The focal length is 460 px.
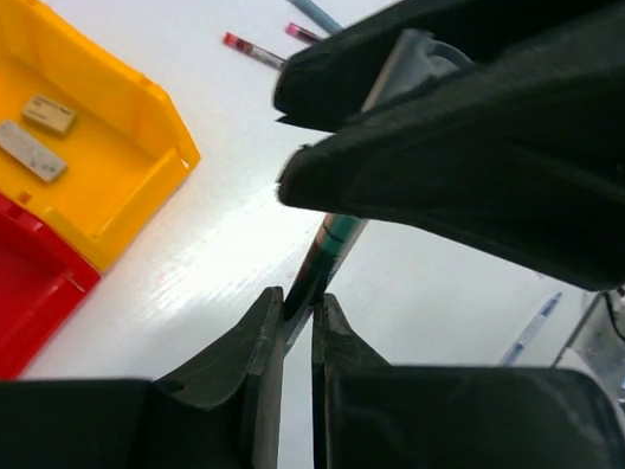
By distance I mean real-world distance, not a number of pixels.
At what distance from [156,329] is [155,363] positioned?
0.082 ft

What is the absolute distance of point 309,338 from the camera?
398 mm

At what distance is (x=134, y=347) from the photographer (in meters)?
0.346

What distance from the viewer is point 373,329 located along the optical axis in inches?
16.57

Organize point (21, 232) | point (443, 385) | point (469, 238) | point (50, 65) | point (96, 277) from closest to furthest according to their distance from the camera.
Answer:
point (443, 385)
point (469, 238)
point (21, 232)
point (96, 277)
point (50, 65)

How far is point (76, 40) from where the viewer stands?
314 millimetres

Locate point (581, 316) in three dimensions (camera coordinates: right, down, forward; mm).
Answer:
(308, 94, 519)

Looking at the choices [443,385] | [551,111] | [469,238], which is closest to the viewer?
[443,385]

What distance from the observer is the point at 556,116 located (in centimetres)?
7.4

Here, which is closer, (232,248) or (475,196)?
(475,196)

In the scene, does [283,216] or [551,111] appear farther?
[283,216]

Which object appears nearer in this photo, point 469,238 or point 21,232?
point 469,238

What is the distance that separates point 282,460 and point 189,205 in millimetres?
220

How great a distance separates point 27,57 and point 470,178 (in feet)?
1.291

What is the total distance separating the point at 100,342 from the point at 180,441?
33.2cm

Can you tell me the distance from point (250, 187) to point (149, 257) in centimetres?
10.6

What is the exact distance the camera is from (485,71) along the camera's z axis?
0.237ft

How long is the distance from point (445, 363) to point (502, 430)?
436 mm

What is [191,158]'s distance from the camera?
366 millimetres

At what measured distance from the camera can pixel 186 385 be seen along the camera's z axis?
73mm

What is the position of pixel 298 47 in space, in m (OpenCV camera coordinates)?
(-0.014, -0.189, 0.474)

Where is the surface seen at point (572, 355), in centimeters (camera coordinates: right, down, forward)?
(28.6, 13.3, 49.7)

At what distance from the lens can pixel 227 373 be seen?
8.1 centimetres
